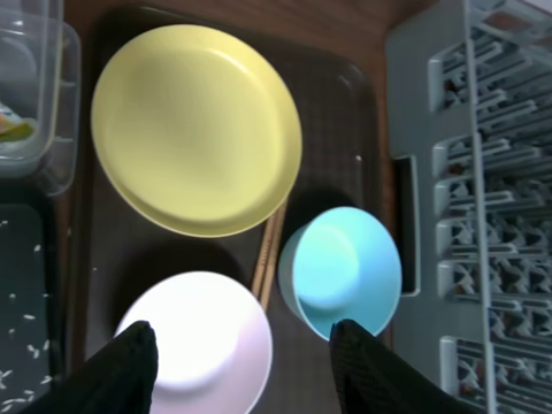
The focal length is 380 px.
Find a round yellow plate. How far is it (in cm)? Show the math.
Location: (198, 133)
Edges: (117, 52), (274, 209)
Apparent size = √((274 - 117)² + (209 - 52)²) = 222 px
Actual size ≈ 18.3 cm
Distance from the camera = focal length · actual size / apparent size = 380 · 18.3 / 222 = 31.3 cm
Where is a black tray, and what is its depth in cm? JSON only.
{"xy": [131, 253], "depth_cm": 30.0}
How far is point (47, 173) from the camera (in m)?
0.277
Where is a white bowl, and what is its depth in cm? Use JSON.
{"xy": [204, 314], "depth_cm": 30.2}
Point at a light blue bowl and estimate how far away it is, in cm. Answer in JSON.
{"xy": [338, 262], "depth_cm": 37.9}
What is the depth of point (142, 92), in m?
0.313
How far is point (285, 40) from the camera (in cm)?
38.7
